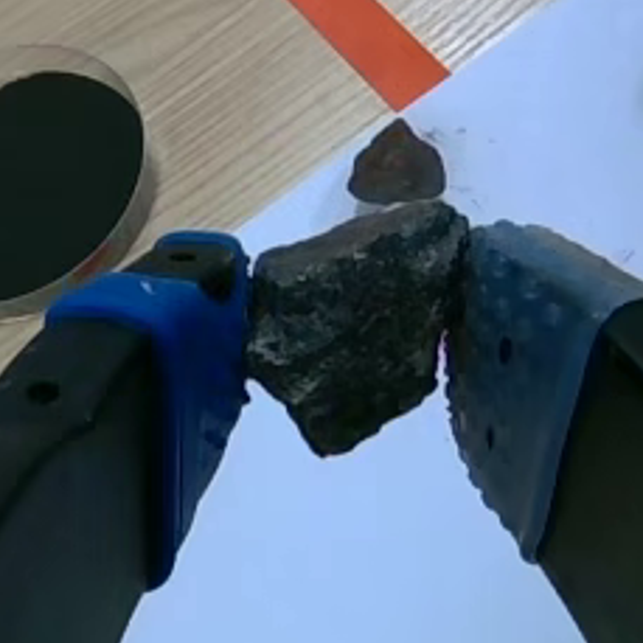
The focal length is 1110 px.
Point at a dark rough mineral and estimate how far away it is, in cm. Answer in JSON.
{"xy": [349, 304], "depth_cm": 13.4}
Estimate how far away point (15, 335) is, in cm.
31.3
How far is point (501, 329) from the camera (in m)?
0.13
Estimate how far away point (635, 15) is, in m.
0.31
